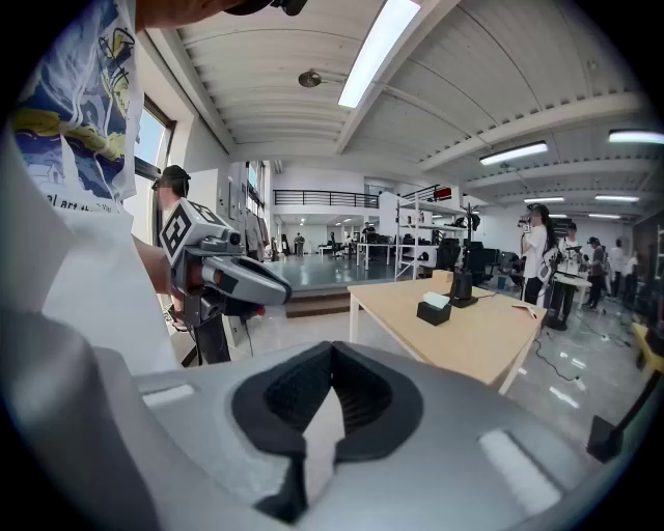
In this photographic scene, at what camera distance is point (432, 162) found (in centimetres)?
253.3

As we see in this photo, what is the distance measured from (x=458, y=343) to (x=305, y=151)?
3.07m

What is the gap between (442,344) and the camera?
1.477 feet

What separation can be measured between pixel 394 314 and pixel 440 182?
13.310 ft

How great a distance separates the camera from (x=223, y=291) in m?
0.15

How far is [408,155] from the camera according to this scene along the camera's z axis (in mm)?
2618

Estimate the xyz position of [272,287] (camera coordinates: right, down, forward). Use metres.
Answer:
(-0.065, 0.024, 0.156)

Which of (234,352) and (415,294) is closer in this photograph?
(415,294)

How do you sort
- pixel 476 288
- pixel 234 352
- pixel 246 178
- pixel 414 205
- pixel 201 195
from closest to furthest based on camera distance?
pixel 476 288 < pixel 201 195 < pixel 234 352 < pixel 414 205 < pixel 246 178

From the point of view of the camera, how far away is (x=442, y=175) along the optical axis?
3.06 meters

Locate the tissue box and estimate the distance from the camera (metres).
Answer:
(434, 309), 0.577 metres

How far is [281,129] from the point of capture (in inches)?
74.73

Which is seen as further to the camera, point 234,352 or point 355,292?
point 234,352

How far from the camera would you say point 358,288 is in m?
1.14

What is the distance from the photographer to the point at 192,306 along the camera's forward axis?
0.15 metres

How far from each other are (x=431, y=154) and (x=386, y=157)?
2.983ft

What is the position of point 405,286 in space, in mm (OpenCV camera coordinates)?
(550, 174, 1155)

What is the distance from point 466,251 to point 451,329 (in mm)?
2236
